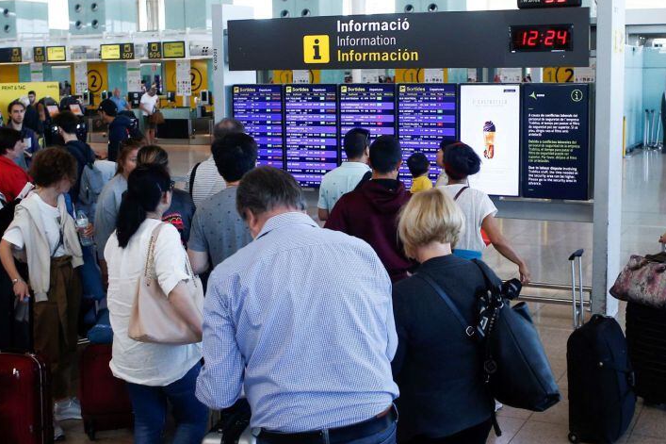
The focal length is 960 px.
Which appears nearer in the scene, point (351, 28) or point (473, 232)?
point (473, 232)

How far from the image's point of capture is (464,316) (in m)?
3.01

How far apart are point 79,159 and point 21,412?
3.00m

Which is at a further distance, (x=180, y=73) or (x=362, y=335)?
(x=180, y=73)

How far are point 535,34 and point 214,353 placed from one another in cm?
509

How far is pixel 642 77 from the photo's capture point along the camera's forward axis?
25.0 meters

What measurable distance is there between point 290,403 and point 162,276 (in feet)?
4.48

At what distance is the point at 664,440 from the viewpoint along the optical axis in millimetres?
5062

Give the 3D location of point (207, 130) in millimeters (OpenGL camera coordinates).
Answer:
(-3555, 2590, -27181)

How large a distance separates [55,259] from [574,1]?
4.08 m

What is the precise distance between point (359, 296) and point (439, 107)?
5.26 metres

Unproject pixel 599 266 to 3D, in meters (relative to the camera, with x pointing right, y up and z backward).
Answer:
(1.91, -0.32, -7.03)

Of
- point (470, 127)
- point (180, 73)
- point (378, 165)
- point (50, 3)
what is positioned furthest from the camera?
point (50, 3)

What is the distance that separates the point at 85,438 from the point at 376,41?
4049 millimetres

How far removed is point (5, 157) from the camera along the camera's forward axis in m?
6.44

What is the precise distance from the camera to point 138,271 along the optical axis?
3.94 metres

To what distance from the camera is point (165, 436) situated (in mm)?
5135

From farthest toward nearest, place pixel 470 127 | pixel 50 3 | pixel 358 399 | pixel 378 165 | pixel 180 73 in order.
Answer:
pixel 50 3 → pixel 180 73 → pixel 470 127 → pixel 378 165 → pixel 358 399

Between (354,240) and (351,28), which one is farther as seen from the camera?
(351,28)

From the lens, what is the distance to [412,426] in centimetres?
304

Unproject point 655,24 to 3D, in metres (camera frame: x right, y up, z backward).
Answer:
(5.76, 3.54, -17.73)

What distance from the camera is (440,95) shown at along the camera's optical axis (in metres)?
7.67

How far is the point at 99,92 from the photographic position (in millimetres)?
24338
